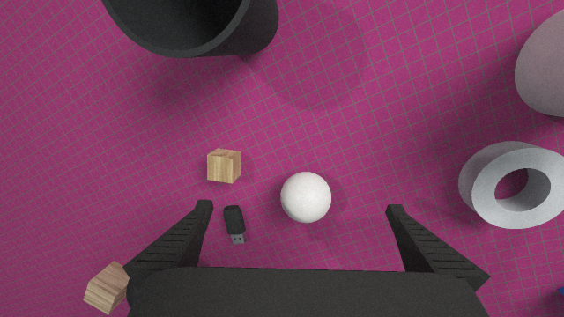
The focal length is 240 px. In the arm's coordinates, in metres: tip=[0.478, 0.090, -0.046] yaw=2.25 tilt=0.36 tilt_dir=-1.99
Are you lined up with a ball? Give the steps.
Ball: pixel (306, 197)
Spot straight below the gripper: (306, 176)
Error right in the picture: about 0.002 m
Error up in the picture: about -0.010 m
Picture right, in the arm's axes = (cos(yaw), sin(yaw)) = (cos(2.25), sin(2.25)) = (-0.628, 0.778)
Picture up, in the arm's axes = (-sin(yaw), cos(yaw)) = (-0.778, -0.628)
Move = error right * picture right + error up * picture up = 0.002 * (-0.628, 0.778) + (-0.010) * (-0.778, -0.628) = (0.007, 0.008) m
Goal = tip + move = (0.478, 0.090) + (0.007, 0.008) = (0.485, 0.098) m
Length of the move = sqrt(0.007^2 + 0.008^2) = 0.011 m
Lined up (within 0.02 m)? 0.011 < 0.02, so yes
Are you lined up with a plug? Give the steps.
Plug: pixel (234, 224)
Spot straight below the gripper: (306, 176)
Error right in the picture: about -0.064 m
Error up in the picture: about -0.059 m
Picture right, in the arm's axes = (cos(yaw), sin(yaw)) = (cos(2.25), sin(2.25)) = (-0.628, 0.778)
Picture up, in the arm's axes = (-sin(yaw), cos(yaw)) = (-0.778, -0.628)
Move = error right * picture right + error up * picture up = -0.064 * (-0.628, 0.778) + (-0.059) * (-0.778, -0.628) = (0.086, -0.013) m
Goal = tip + move = (0.478, 0.090) + (0.086, -0.013) = (0.564, 0.077) m
Length of the move = sqrt(0.086^2 + (-0.013)^2) = 0.087 m
Lined up (within 0.02 m)? 0.087 >= 0.02, so no
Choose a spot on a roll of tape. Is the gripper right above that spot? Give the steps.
Roll of tape: pixel (526, 202)
Spot straight below the gripper: (306, 176)
Error right in the picture: about 0.155 m
Error up in the picture: about -0.011 m
Picture right, in the arm's axes = (cos(yaw), sin(yaw)) = (cos(2.25), sin(2.25)) = (-0.628, 0.778)
Picture up, in the arm's axes = (-sin(yaw), cos(yaw)) = (-0.778, -0.628)
Move = error right * picture right + error up * picture up = 0.155 * (-0.628, 0.778) + (-0.011) * (-0.778, -0.628) = (-0.089, 0.127) m
Goal = tip + move = (0.478, 0.090) + (-0.089, 0.127) = (0.389, 0.217) m
Length of the move = sqrt((-0.089)^2 + 0.127^2) = 0.155 m
Lined up (within 0.02 m)? 0.155 >= 0.02, so no
